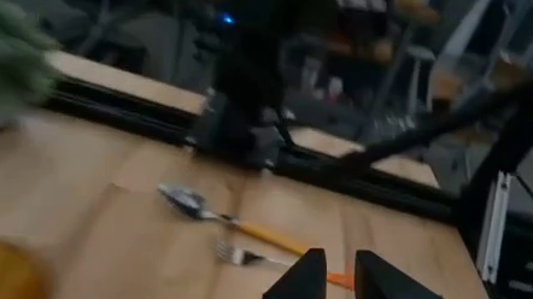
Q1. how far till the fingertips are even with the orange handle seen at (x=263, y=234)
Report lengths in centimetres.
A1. Along where the gripper points, the separation between its tips and the orange handle seen at (x=263, y=234) is 32cm.

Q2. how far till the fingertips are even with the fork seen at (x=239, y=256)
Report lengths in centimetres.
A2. Along where the gripper points, the separation between its tips and the fork seen at (x=239, y=256) is 28cm.

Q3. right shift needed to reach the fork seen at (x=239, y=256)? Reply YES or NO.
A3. NO

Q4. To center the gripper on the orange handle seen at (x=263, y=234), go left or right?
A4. Relative to the end effector, the orange handle seen at (x=263, y=234) falls on the left.

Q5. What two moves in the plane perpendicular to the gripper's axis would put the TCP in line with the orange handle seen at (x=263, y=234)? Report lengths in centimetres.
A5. Aligning the claw with the orange handle seen at (x=263, y=234) in the end effector's frame takes 7cm to the left and 13cm down.

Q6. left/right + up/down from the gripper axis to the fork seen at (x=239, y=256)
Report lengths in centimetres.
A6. In the gripper frame, pointing the fingers straight at the fork seen at (x=239, y=256) calls for a shift of 9cm to the left and 14cm down.

